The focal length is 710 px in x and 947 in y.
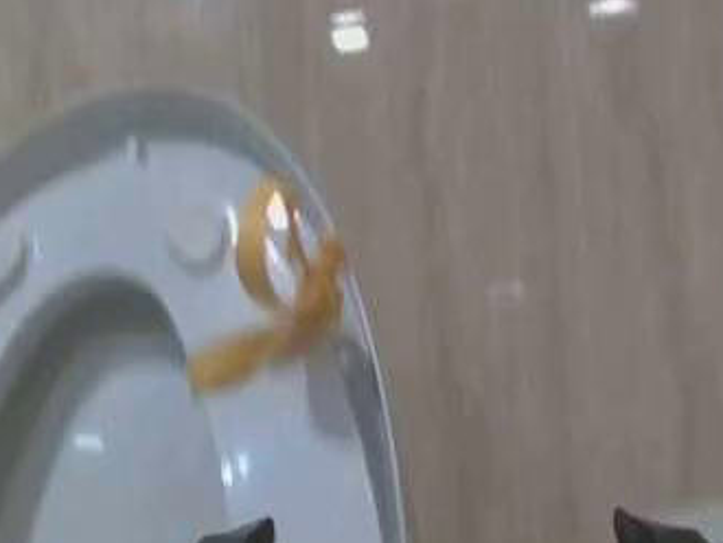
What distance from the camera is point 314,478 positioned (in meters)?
0.358

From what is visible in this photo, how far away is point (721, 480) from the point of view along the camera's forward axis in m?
0.607

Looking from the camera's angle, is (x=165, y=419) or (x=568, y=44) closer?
(x=165, y=419)

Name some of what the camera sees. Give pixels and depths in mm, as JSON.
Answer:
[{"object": "lid", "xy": [40, 443], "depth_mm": 443}]

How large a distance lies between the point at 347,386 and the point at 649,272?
0.395 meters

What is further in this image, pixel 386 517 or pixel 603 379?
pixel 603 379

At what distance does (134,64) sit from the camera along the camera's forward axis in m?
0.774

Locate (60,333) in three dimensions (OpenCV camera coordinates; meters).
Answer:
(-0.182, 0.029, 0.448)

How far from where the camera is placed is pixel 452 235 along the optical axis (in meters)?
0.692

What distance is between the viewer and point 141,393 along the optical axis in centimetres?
44.1

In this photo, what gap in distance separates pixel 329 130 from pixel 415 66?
0.324ft

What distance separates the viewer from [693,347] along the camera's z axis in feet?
2.061

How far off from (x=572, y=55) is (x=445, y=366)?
10.33 inches

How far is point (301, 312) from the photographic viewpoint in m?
0.375

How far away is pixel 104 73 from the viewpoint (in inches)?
30.59

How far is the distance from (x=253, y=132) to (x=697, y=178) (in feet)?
1.417

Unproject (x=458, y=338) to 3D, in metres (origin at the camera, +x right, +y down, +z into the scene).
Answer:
(0.097, 0.049, 0.677)

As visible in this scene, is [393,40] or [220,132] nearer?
[220,132]
